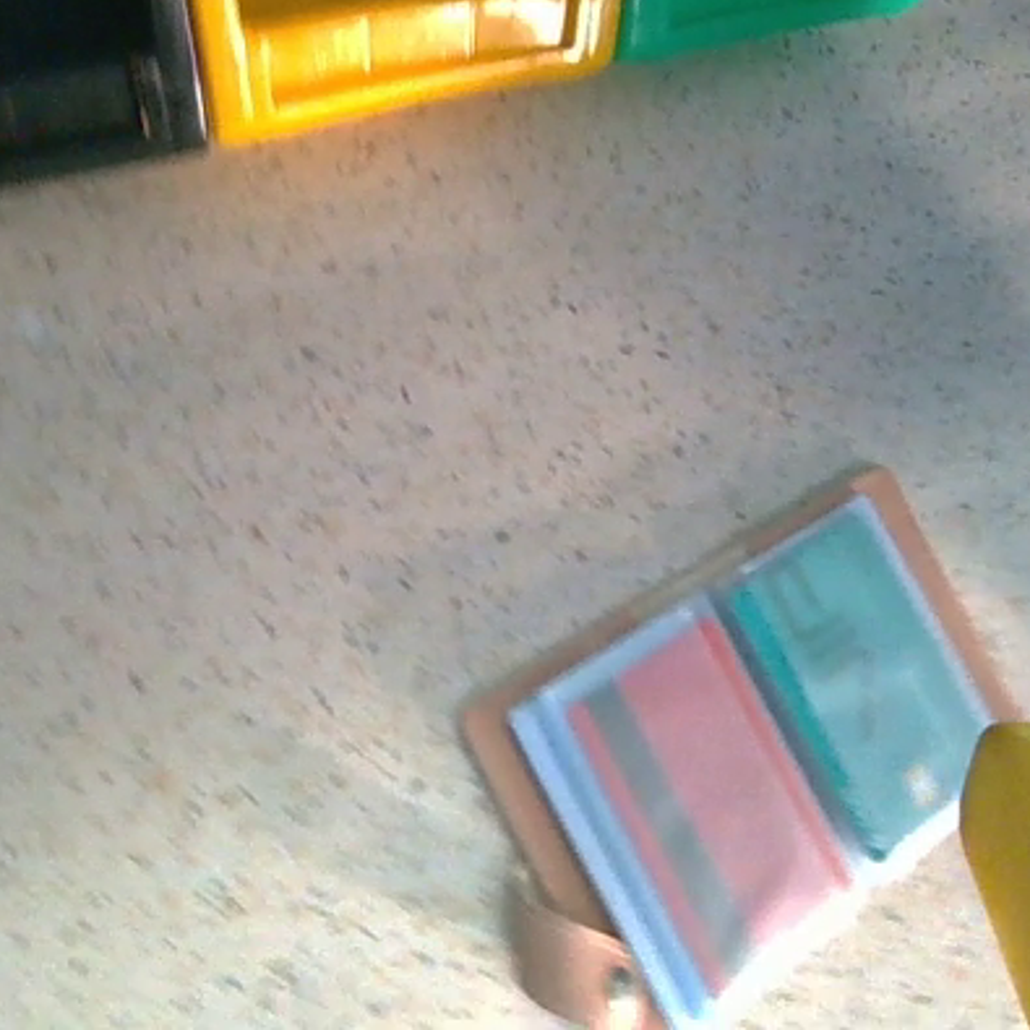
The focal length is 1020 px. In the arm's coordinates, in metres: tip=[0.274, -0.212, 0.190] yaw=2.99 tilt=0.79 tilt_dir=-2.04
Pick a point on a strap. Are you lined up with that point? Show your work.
Strap: pixel (580, 976)
Going straight down, the gripper lands at: (255, 716)
Error right in the picture: about 0.079 m
Error up in the picture: about -0.062 m
Picture right, in the arm's axes = (cos(yaw), sin(yaw)) = (cos(2.99), sin(2.99)) = (-0.989, 0.151)
Picture up, in the arm's axes = (-sin(yaw), cos(yaw)) = (-0.151, -0.989)
Move = error right * picture right + error up * picture up = 0.079 * (-0.989, 0.151) + (-0.062) * (-0.151, -0.989) = (-0.069, 0.073) m
Goal = tip + move = (0.274, -0.212) + (-0.069, 0.073) = (0.205, -0.139) m
Distance to move = sqrt((-0.069)^2 + 0.073^2) = 0.100 m
Lined up (within 0.02 m)? 0.100 >= 0.02, so no
